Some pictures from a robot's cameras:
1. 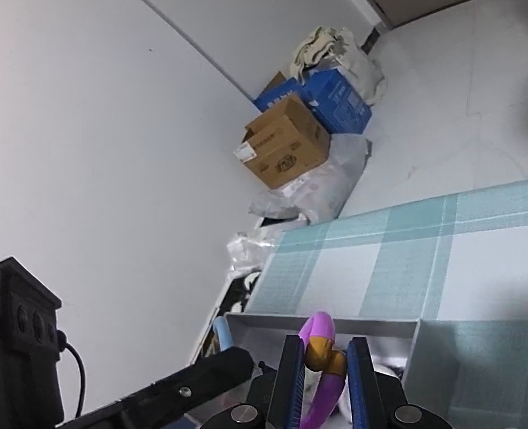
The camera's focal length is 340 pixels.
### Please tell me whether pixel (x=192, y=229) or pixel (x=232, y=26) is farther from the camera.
Pixel (x=232, y=26).

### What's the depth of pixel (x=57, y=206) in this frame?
Roughly 90.3 cm.

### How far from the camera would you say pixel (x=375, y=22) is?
Roughly 212.4 cm.

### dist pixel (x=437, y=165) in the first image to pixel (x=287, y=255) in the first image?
Roughly 74.9 cm.

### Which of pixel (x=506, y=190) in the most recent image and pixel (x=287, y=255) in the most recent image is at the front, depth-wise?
Pixel (x=506, y=190) in the most recent image.

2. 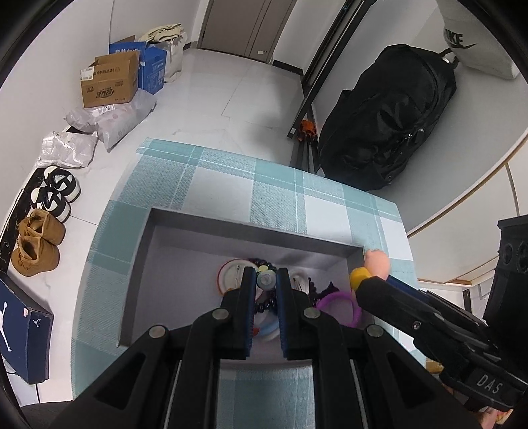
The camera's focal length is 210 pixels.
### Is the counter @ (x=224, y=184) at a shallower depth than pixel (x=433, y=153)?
Yes.

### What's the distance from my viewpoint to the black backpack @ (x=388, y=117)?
Roughly 32.8 cm.

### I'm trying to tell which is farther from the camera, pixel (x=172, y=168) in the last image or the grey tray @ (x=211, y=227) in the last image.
Pixel (x=172, y=168) in the last image.

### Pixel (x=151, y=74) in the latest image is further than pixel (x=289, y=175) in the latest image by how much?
Roughly 51.5 cm.

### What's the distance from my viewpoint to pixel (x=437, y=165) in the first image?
Roughly 92.5 cm.

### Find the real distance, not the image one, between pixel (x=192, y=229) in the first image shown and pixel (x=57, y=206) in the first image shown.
Roughly 47.5 cm.

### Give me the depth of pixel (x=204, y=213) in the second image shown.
Roughly 20.8 cm.

